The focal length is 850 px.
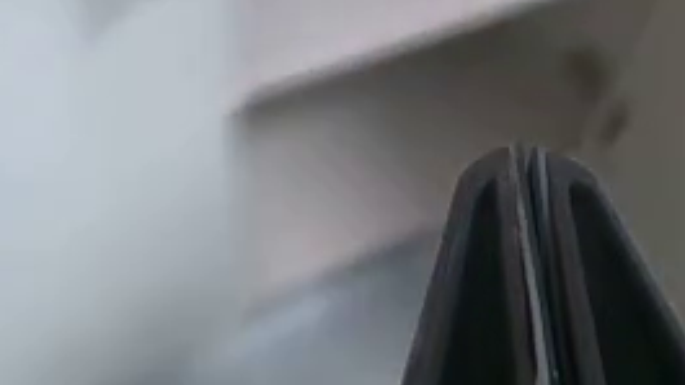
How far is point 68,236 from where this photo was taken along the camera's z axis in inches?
20.48

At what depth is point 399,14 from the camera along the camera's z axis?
57.4 cm

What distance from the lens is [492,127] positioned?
868 millimetres

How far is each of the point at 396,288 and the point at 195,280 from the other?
320 mm

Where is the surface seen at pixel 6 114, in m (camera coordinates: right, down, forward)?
(-0.152, -0.035, 0.416)

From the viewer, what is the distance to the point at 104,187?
501 mm

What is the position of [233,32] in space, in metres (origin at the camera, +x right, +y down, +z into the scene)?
(-0.053, -0.081, 0.445)

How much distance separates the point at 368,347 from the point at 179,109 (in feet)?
1.518

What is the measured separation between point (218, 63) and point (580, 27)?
42.0 cm

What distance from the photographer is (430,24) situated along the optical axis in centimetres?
57.2

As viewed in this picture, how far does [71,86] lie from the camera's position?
42.2cm

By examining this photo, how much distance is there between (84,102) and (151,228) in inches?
5.57

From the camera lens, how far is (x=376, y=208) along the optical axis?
31.78 inches

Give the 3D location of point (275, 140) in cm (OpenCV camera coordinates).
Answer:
(-6.0, -4.8, 81.3)

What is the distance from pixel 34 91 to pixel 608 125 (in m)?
0.531

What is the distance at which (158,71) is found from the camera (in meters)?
0.445

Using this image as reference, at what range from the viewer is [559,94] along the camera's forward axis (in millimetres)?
821
